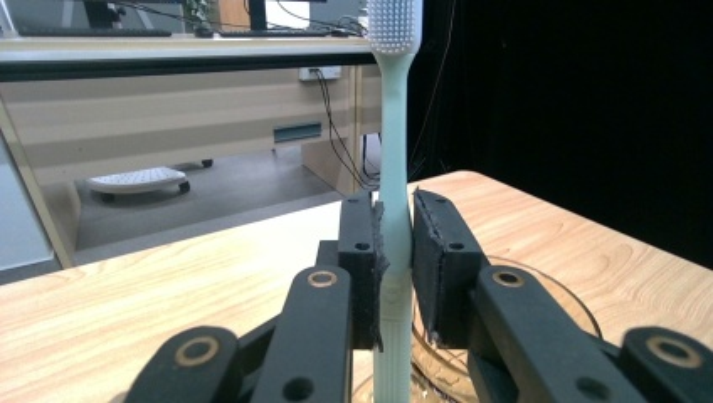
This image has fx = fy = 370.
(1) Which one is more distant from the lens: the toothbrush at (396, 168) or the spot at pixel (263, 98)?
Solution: the spot at pixel (263, 98)
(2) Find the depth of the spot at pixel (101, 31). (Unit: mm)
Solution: 1287 mm
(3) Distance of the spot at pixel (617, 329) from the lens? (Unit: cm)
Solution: 27.2 cm
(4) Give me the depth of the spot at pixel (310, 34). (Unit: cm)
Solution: 151.0 cm
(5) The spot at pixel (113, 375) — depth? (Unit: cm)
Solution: 23.2 cm
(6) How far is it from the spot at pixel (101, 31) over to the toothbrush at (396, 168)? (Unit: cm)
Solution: 161.9 cm
